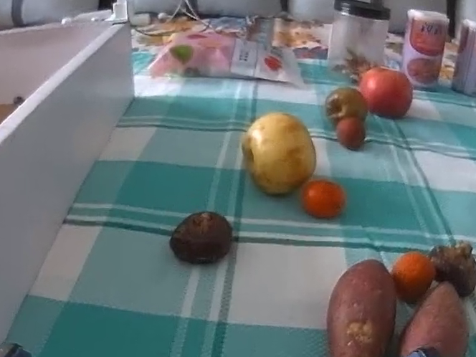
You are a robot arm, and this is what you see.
<question>Is pulling the dark brown fruit at pixel (203, 237) to the left in the photo a way to move it away from the round brown fruit at pixel (350, 130)?
[A] yes [B] no</question>
<answer>[A]</answer>
<question>If the round brown fruit at pixel (350, 130) were moved to exactly where the reddish sweet potato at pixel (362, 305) is, would it look smaller in the photo?
[A] no [B] yes</question>
<answer>[A]</answer>
<question>Suppose the image is a map with north at the top. Is the dark brown fruit at pixel (203, 237) north of the round brown fruit at pixel (350, 130)?
[A] no [B] yes</question>
<answer>[A]</answer>
<question>Suppose the image is a map with north at the bottom. Is the round brown fruit at pixel (350, 130) north of the dark brown fruit at pixel (203, 237)?
[A] no [B] yes</question>
<answer>[A]</answer>
<question>If the camera may only move in a straight line, which of the red apple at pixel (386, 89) or the dark brown fruit at pixel (203, 237) is the longer trip to bump?
[A] the dark brown fruit [B] the red apple</question>
<answer>[B]</answer>
<question>Sweeping the dark brown fruit at pixel (203, 237) away from the round brown fruit at pixel (350, 130) means moving it which way in the image, left or right?
[A] right [B] left</question>
<answer>[B]</answer>
